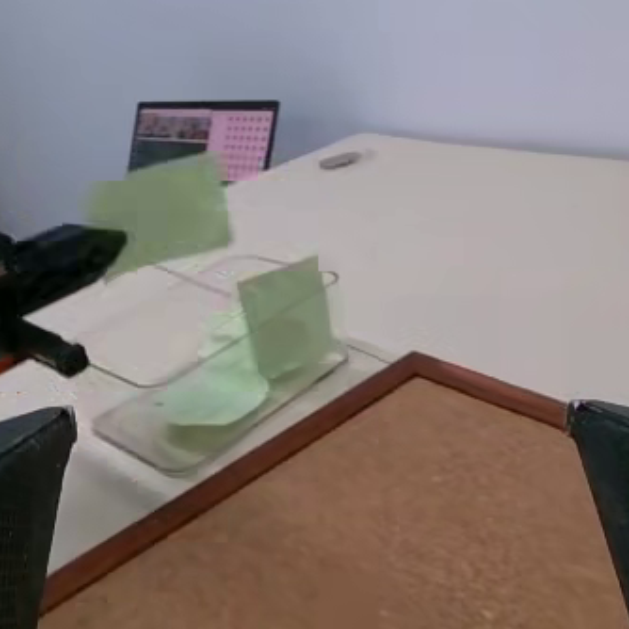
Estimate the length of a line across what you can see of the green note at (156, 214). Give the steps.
Actual span ~ 5.8 cm
Opposite edges: (111, 228), (225, 195)
Apparent span = sqrt((225 - 111)**2 + (228 - 195)**2) = 119 px
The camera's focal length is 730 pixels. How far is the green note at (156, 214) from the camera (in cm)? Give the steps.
Distance from the camera = focal length * actual span / apparent span = 730 * 5.8 / 119 = 35.6 cm
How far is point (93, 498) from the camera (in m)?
0.373
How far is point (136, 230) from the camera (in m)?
0.352
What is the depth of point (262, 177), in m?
0.837
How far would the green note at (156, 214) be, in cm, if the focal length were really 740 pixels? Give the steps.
Distance from the camera = focal length * actual span / apparent span = 740 * 5.8 / 119 = 36.1 cm
